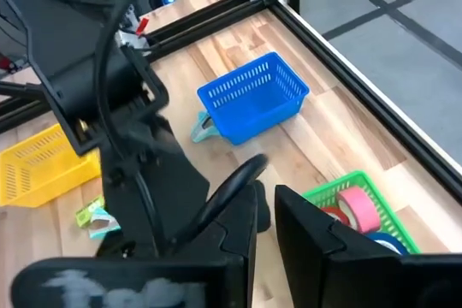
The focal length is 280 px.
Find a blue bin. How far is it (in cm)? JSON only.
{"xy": [251, 98], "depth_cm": 51.5}
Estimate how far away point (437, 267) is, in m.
0.035
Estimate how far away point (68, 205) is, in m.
0.468
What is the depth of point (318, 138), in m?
0.454
